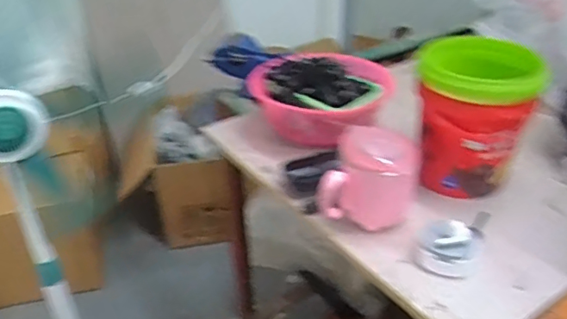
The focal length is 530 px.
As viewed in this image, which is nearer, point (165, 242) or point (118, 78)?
point (165, 242)

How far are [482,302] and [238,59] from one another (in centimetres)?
57.1

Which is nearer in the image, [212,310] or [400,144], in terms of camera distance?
[400,144]

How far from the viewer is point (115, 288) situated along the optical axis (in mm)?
1592

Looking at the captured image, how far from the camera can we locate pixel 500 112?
22.36 inches

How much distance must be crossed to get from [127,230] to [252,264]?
22.76 inches

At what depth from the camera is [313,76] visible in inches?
29.61

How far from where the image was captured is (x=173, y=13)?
1951 mm

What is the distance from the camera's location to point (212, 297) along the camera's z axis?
164.6 centimetres

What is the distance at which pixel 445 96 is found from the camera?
582 mm

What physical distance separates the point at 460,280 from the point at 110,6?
5.663ft

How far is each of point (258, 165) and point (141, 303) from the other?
105.2cm

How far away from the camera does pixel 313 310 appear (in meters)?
1.465

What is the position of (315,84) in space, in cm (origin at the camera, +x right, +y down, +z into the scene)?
(4.5, -10.6, 75.1)

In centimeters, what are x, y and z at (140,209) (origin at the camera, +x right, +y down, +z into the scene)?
(-44.8, 15.5, 166.9)

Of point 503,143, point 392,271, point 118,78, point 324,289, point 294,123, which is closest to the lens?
point 392,271

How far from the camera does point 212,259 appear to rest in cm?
169.3

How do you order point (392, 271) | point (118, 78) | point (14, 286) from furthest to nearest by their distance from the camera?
1. point (118, 78)
2. point (14, 286)
3. point (392, 271)

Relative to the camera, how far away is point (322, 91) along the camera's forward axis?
732 mm

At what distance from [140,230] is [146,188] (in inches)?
5.30

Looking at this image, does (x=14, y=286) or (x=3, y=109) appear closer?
(x=3, y=109)

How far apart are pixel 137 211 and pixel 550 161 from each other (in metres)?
1.273

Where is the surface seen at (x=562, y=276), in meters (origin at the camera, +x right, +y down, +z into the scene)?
(0.274, 0.115, 0.525)
